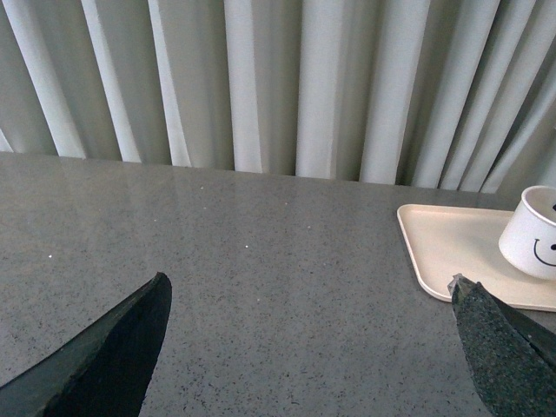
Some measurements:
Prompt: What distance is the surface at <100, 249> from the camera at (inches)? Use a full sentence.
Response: In camera coordinates, the surface at <100, 249> has a depth of 19.2 inches.

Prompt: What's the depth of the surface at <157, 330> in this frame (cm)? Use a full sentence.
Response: The surface at <157, 330> is at a depth of 9.0 centimetres.

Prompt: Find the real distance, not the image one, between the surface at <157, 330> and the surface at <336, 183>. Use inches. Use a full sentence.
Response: Between the surface at <157, 330> and the surface at <336, 183>, the distance is 24.4 inches.

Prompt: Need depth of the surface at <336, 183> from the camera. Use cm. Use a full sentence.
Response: The surface at <336, 183> is at a depth of 68.5 centimetres.

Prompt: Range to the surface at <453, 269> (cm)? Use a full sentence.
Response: From the viewpoint of this photo, the surface at <453, 269> is 46.8 centimetres away.

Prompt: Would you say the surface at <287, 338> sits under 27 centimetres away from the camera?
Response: No

